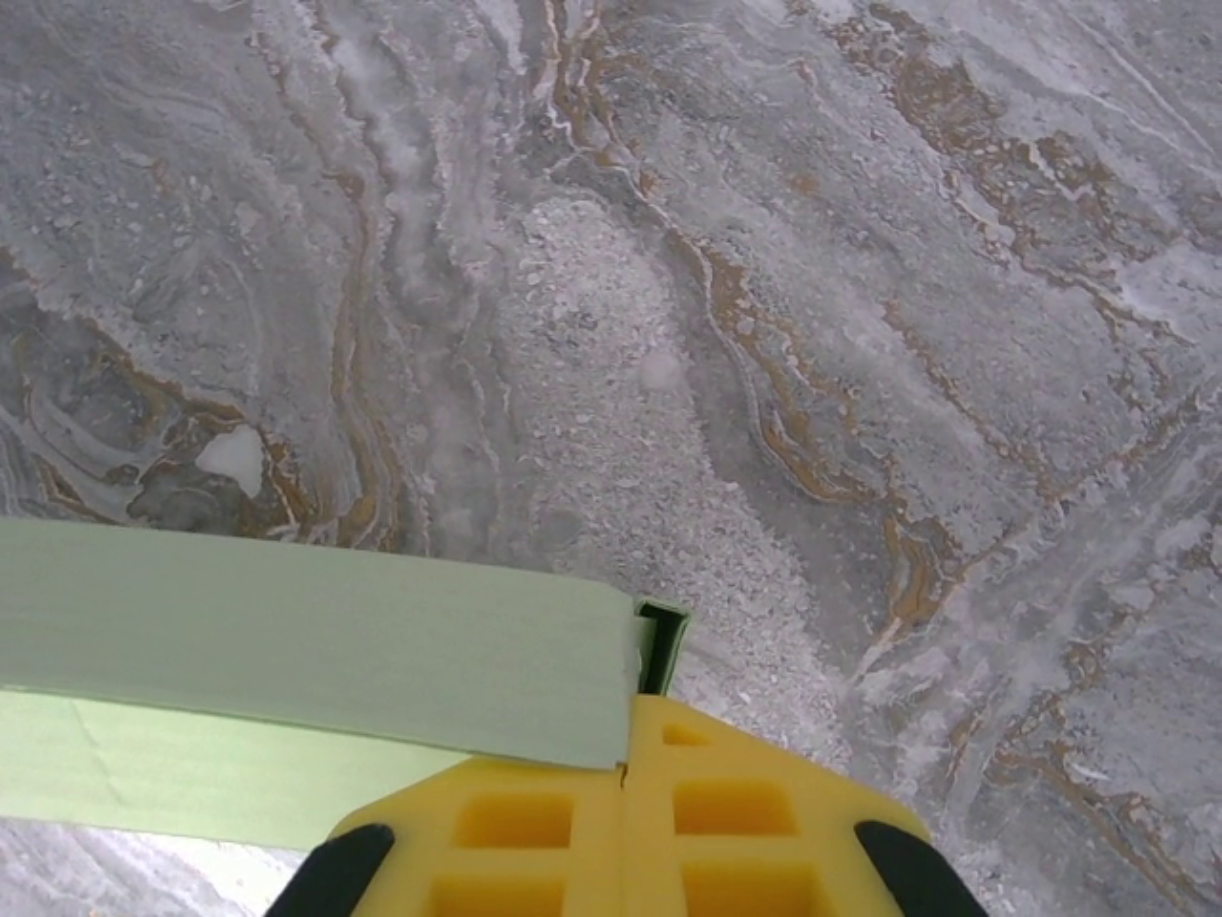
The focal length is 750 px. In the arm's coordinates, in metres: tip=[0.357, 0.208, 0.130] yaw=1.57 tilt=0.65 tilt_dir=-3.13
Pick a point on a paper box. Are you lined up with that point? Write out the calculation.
Paper box: at (306, 650)
Where the gripper would land if lowered straight down: (625, 675)
Offset right in the image ≈ -0.037 m
Offset up in the image ≈ 0.012 m
Image right, in the arm's axes = (cos(yaw), sin(yaw)) = (cos(1.57), sin(1.57)) = (0.001, 1.000)
Image up, in the arm's axes = (-sin(yaw), cos(yaw)) = (-1.000, 0.001)
Move = offset right · image right + offset up · image up = -0.037 · (0.001, 1.000) + 0.012 · (-1.000, 0.001) = (-0.012, -0.037) m
Target = tip + move = (0.357, 0.208) + (-0.012, -0.037) = (0.345, 0.171) m
Length of the move = √((-0.012)² + (-0.037)²) = 0.039 m
Lined up (within 0.02 m)? 0.039 ≥ 0.02, so no
